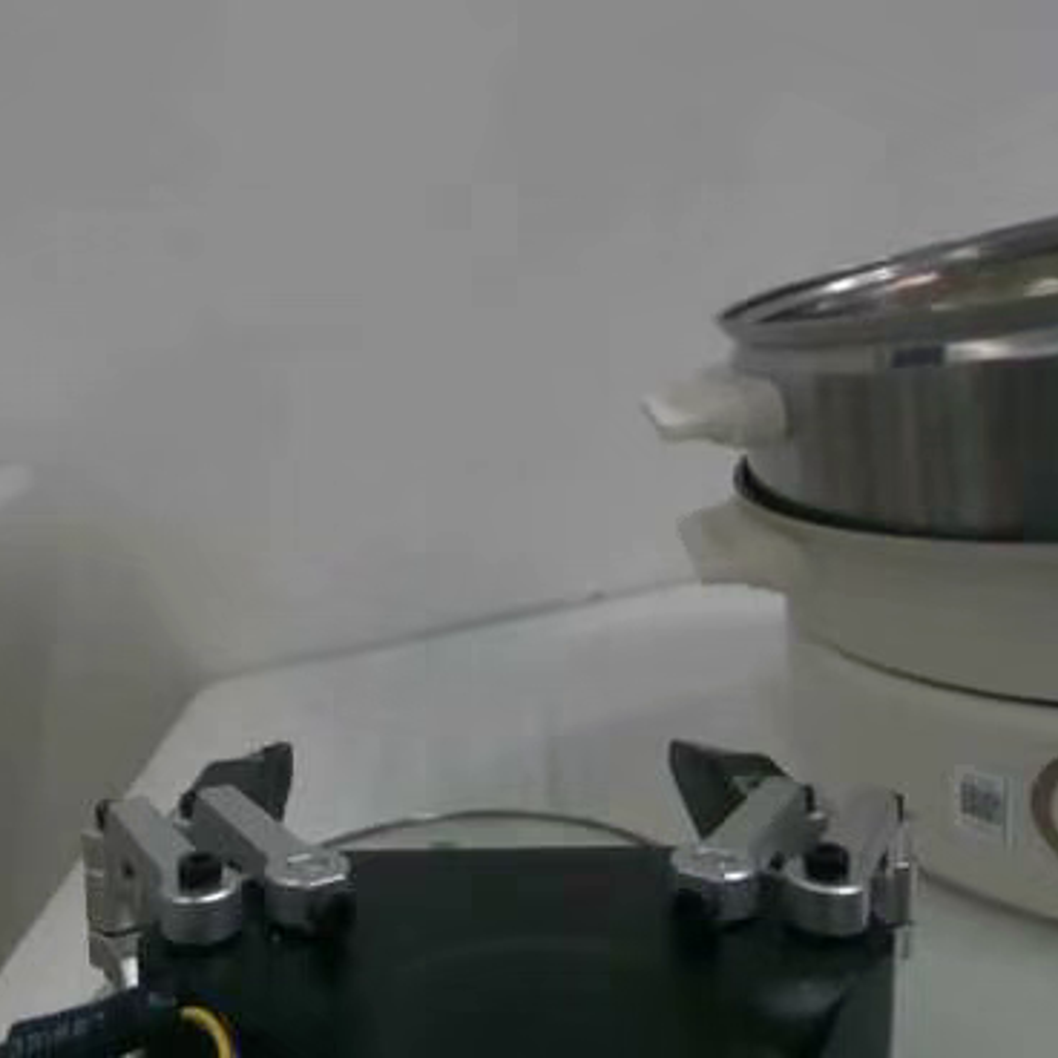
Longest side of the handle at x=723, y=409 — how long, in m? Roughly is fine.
0.06 meters
